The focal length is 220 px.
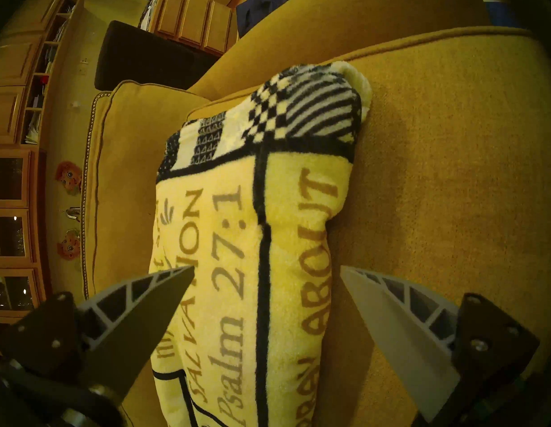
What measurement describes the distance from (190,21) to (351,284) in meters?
2.064

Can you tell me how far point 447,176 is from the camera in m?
0.136

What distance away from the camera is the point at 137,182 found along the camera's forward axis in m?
0.473

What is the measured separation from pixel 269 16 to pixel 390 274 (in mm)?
461

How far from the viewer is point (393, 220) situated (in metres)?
0.161

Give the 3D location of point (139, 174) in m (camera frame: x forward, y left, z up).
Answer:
(0.472, 0.315, 0.091)

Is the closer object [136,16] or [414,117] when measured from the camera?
[414,117]

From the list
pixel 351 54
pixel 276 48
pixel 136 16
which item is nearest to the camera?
pixel 351 54

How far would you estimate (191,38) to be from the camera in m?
1.416

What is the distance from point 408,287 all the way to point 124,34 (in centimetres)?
158.2

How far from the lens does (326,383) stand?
7.75 inches

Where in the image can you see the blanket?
(248, 192)

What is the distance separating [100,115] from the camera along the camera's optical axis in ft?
1.943

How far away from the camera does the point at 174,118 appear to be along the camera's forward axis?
49.5 centimetres

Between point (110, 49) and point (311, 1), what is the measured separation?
4.092 ft

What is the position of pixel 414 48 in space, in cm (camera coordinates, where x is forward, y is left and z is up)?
(16.0, -12.2, 14.3)

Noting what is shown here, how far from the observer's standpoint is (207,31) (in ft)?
4.837

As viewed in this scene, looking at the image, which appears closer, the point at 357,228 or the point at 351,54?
the point at 357,228
